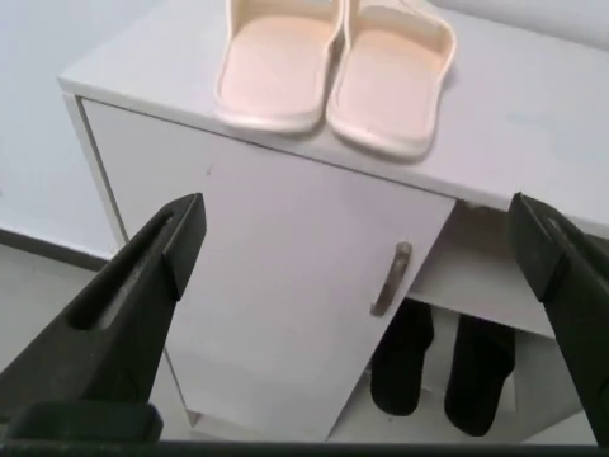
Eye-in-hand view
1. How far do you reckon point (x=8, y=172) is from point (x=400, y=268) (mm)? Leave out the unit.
912
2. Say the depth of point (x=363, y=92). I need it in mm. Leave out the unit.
291
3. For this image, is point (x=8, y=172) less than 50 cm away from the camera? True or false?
False
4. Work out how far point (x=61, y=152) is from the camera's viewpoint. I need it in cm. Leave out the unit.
82.3
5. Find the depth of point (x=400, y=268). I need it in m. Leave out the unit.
0.338
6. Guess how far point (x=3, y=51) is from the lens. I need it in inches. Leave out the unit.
27.1
